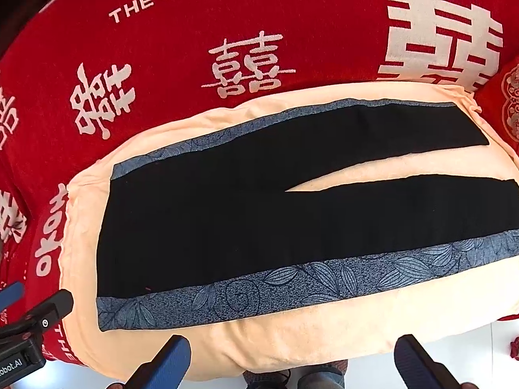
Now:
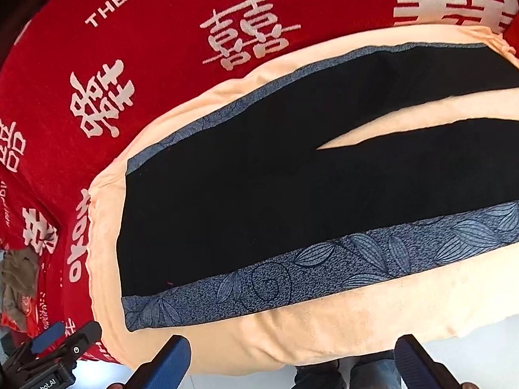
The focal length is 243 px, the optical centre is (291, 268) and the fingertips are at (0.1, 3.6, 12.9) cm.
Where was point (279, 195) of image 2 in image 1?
[256, 223]
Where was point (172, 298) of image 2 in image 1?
[149, 303]
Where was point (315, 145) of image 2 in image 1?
[287, 186]
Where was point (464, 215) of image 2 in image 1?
[404, 253]
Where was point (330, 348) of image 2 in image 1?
[287, 356]
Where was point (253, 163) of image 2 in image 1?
[234, 192]
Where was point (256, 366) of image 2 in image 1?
[219, 371]
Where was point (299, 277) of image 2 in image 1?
[267, 293]
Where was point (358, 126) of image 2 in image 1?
[327, 173]
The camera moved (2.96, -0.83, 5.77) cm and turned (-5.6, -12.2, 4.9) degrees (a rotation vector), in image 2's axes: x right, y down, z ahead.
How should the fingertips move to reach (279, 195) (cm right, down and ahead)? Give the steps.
In image 1: (256, 223)
Lens distortion: small
With the camera's turn undone = (256, 223) rotated by (5.6, 12.2, -4.9) degrees = (303, 199)
Shift in x = 303 - 279 = 24 px
Pixels from centre = 303 - 291 = 12 px
Depth = (focal length · move right - pixels from centre · move ahead) / shift = (243 · 2.96 - 12 · 5.77) / 24 = (719.28 - 69.24) / 24 = 650.04 / 24 = 27.1 cm
Right of the camera ≈ -1.4 cm
Down from the camera ≈ -8.5 cm
Offset = (right, down, depth) - fingertips = (-1.4, -8.5, 27.1) - (0.1, 3.6, 12.9) = (-1.5, -12.1, 14.2) cm
Between the fingers? no
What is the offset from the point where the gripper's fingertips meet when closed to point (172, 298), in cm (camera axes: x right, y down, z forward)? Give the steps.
In image 1: (149, 303)
Lens distortion: too large to triangulate
Estimated depth ≈ 32.7 cm
Right of the camera ≈ -17.7 cm
Down from the camera ≈ 4.5 cm
Offset = (right, down, depth) - fingertips = (-17.7, 4.5, 32.7) - (0.1, 3.6, 12.9) = (-17.8, 0.9, 19.8) cm
Between the fingers? no
